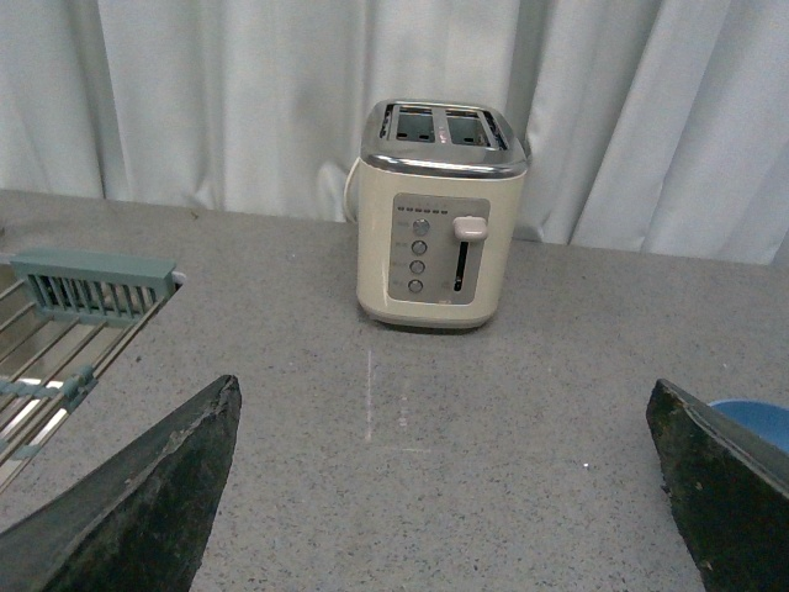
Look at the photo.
| pre-approach TCP alignment for the blue bowl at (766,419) (millimeters; positive means right and up) | (274, -196) |
| remaining end effector advance to the blue bowl (millimeters) | 198 |
